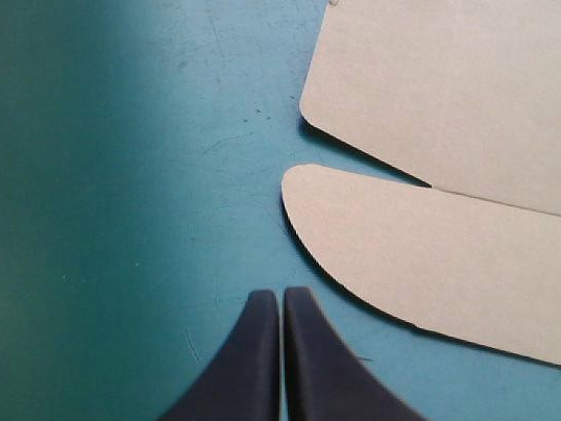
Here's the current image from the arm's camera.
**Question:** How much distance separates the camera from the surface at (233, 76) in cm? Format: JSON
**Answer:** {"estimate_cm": 41.6}

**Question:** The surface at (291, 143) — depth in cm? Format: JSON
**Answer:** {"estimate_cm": 37.6}

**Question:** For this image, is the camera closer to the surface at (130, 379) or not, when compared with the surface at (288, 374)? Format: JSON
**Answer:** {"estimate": false}

